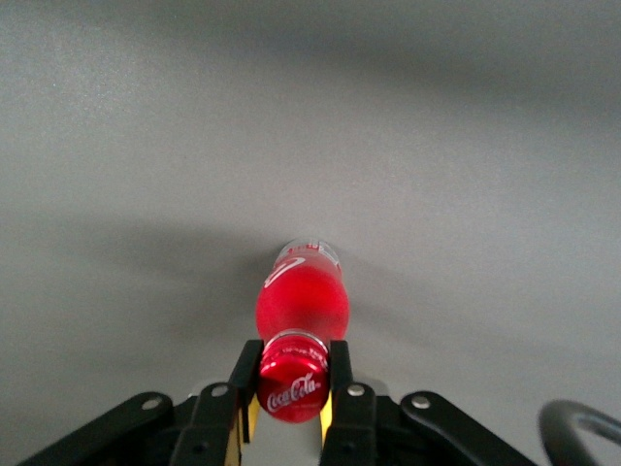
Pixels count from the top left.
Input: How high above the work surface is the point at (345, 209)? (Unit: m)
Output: 0.000 m
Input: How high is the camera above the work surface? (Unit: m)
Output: 0.291 m
